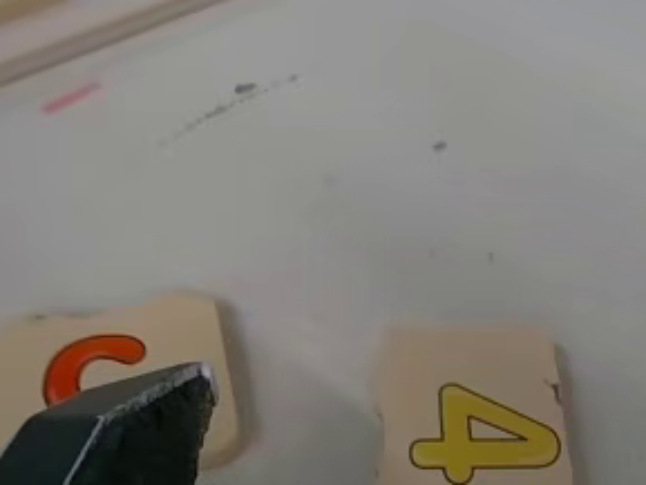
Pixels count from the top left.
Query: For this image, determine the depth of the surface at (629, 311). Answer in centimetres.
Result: 13.3 centimetres
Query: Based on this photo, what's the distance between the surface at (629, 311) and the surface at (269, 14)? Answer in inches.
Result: 3.8 inches
